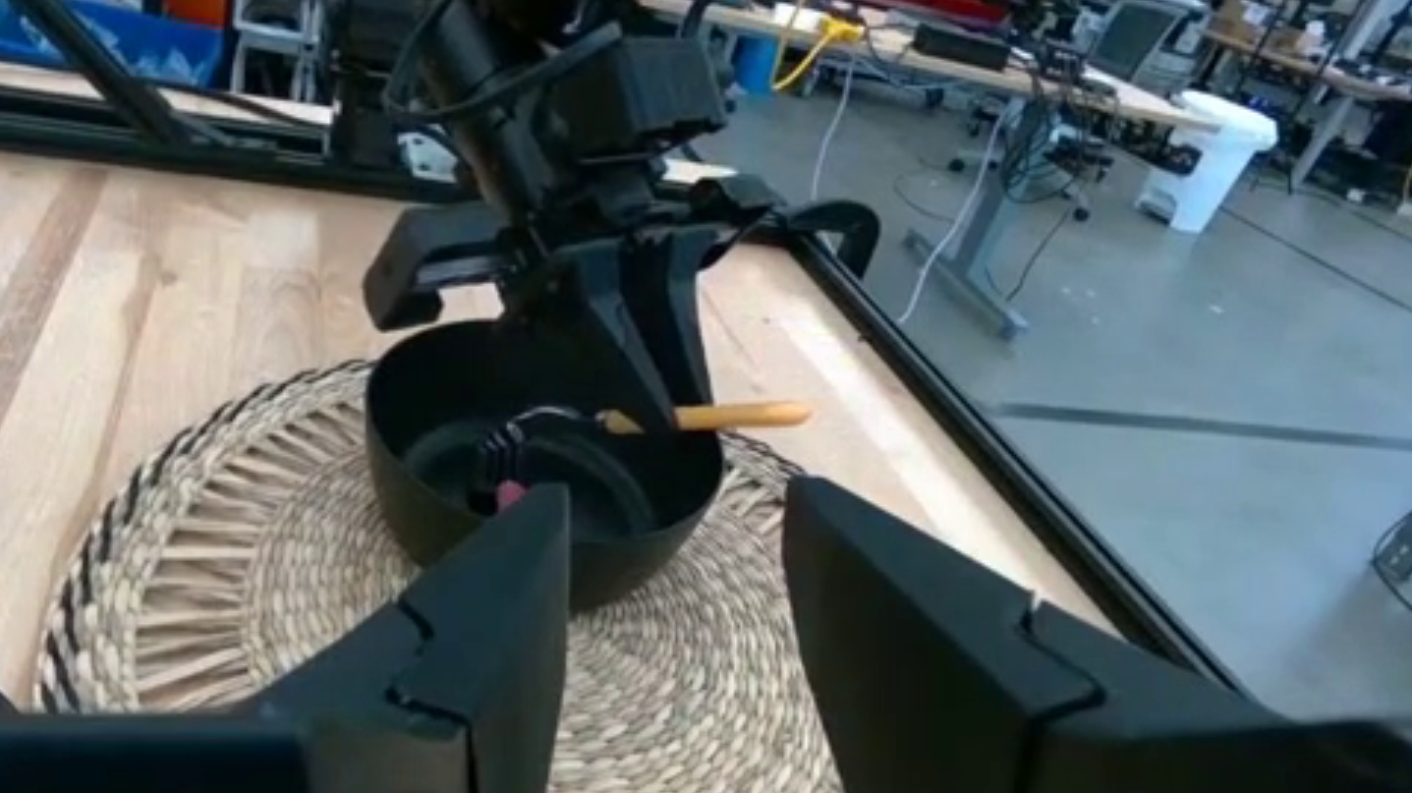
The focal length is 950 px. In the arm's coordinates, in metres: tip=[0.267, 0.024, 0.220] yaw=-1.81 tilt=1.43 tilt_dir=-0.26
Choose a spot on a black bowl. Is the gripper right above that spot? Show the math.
Black bowl: pixel (455, 378)
Going straight down, the gripper lands: below the picture
Error right in the picture ≈ -0.041 m
Error up in the picture ≈ 0.320 m
Picture right, in the arm's axes = (cos(yaw), sin(yaw)) = (cos(-1.81), sin(-1.81)) = (-0.237, -0.972)
Picture up, in the arm's axes = (-sin(yaw), cos(yaw)) = (0.972, -0.237)
Move = error right * picture right + error up * picture up = -0.041 * (-0.237, -0.972) + 0.320 * (0.972, -0.237) = (0.321, -0.036) m
Target = tip + move = (0.267, 0.024) + (0.321, -0.036) = (0.588, -0.012) m
Distance to move = sqrt(0.321^2 + (-0.036)^2) = 0.323 m
Lined up (within 0.02 m)? 0.323 >= 0.02, so no
